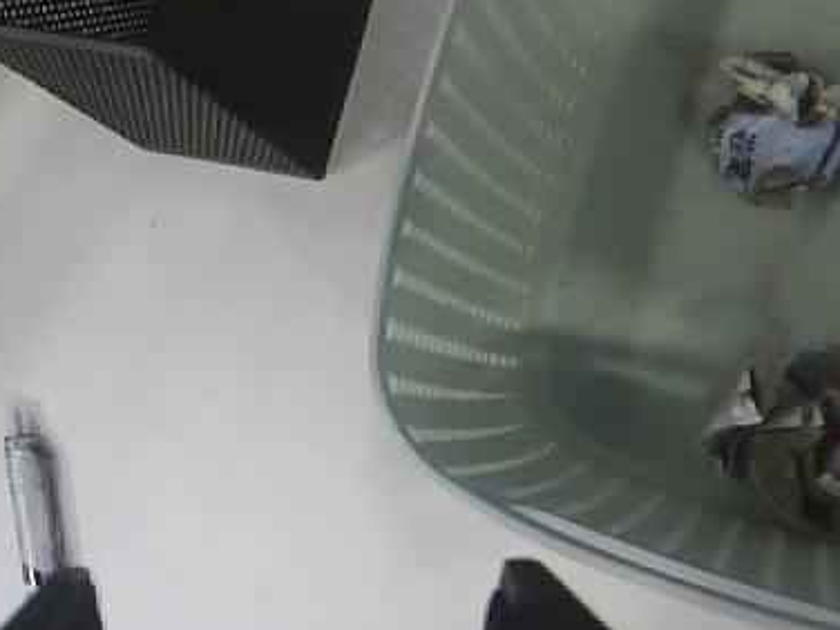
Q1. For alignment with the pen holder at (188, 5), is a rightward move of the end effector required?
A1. no

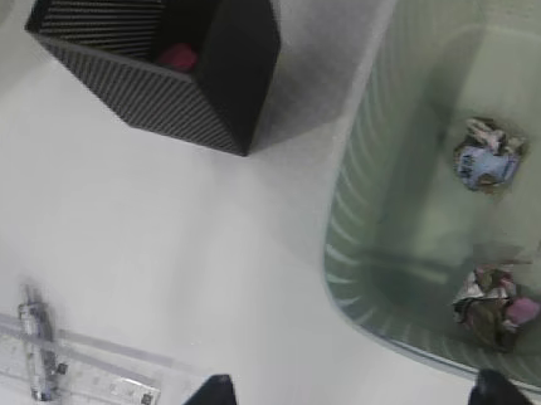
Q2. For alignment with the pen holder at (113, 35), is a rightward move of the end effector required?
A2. no

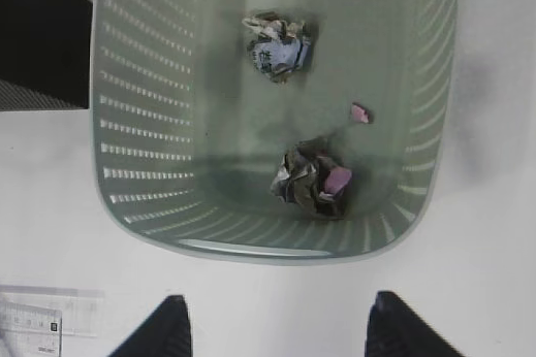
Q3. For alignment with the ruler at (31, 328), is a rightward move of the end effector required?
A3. no

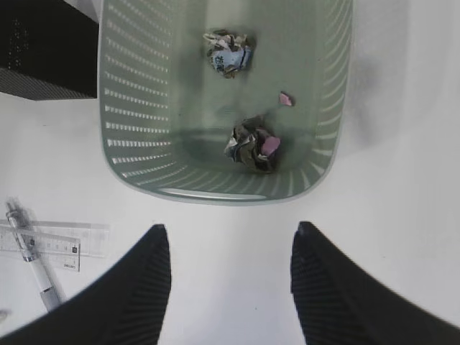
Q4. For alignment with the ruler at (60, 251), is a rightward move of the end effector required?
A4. no

